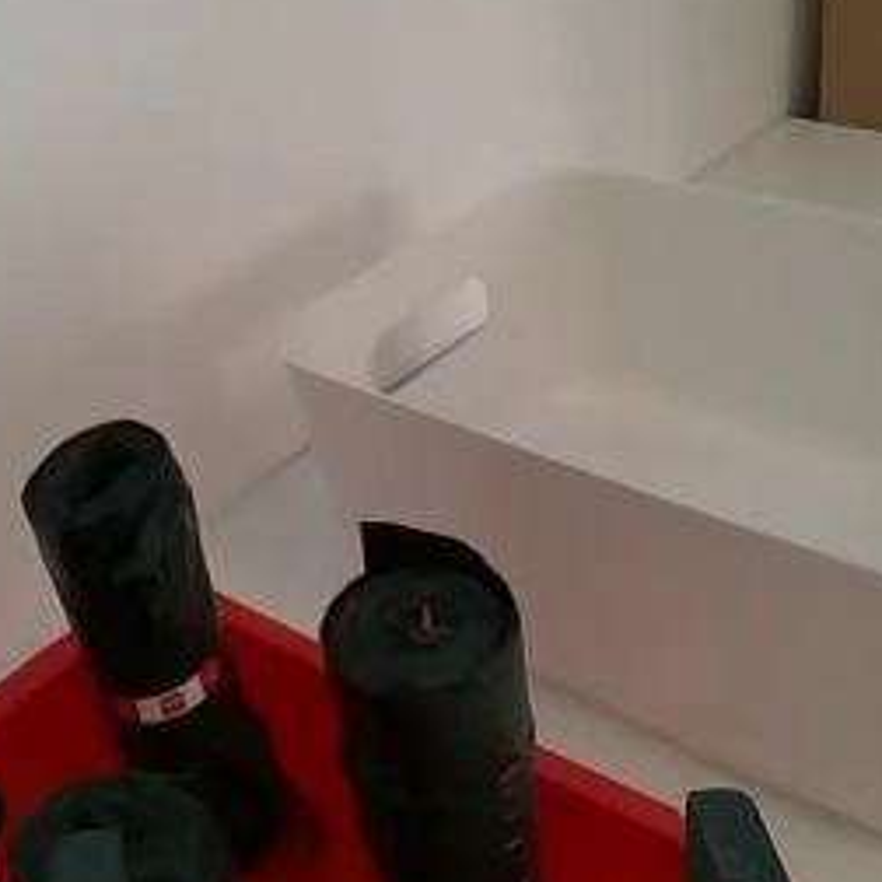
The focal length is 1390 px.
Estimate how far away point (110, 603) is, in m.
0.38
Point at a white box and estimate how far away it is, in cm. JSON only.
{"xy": [736, 425], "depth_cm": 61.8}
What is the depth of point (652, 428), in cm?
63.4
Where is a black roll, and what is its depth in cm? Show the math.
Pixel: (425, 635)
Edge pixels: (363, 824), (533, 803)
Apparent size = √((533 - 363)² + (824 - 803)²) = 171 px
Physical size ≈ 4.0 cm
Depth = focal length × physical size / apparent size = 1390 × 4.0 / 171 = 32.5 cm
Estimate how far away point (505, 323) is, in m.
0.63
